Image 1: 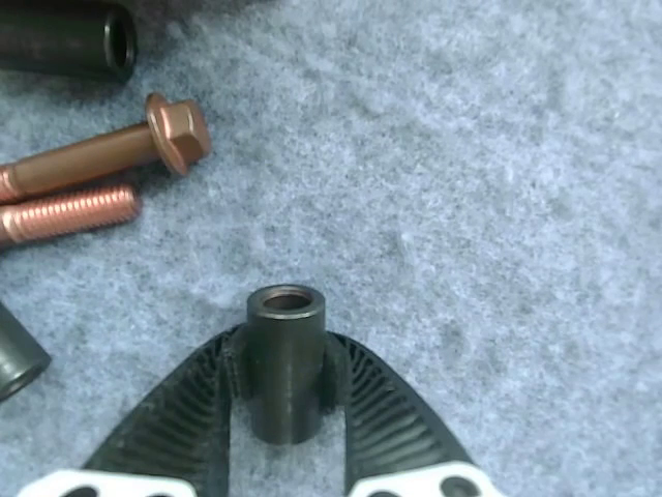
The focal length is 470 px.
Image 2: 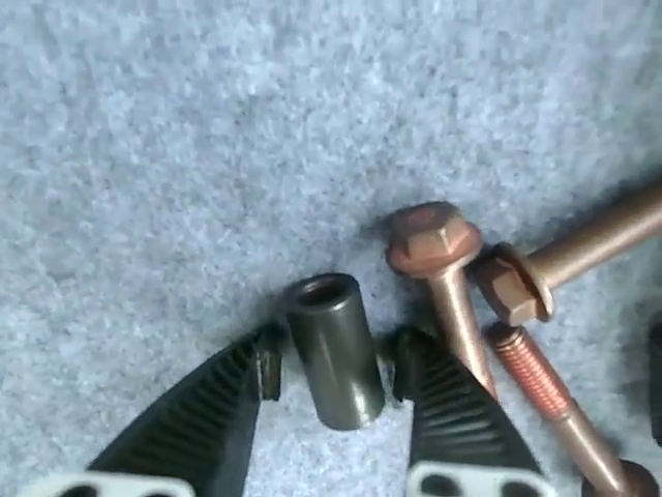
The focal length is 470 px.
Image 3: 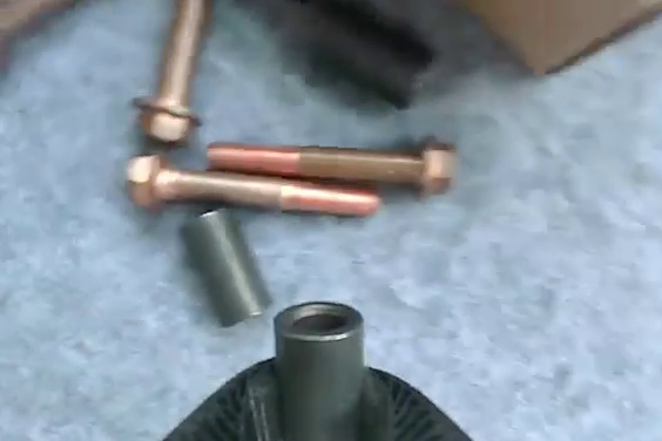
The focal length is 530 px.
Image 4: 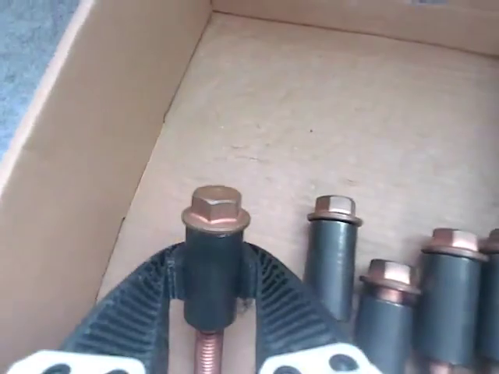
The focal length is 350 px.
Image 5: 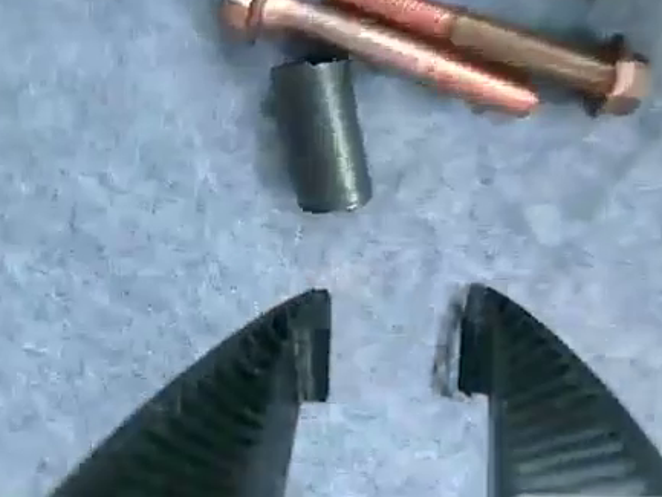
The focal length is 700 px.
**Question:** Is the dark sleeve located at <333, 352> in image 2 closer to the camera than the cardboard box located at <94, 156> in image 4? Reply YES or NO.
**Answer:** YES

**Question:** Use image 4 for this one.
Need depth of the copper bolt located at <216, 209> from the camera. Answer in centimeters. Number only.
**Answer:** 10

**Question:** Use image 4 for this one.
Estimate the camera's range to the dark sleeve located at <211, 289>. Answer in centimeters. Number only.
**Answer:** 11

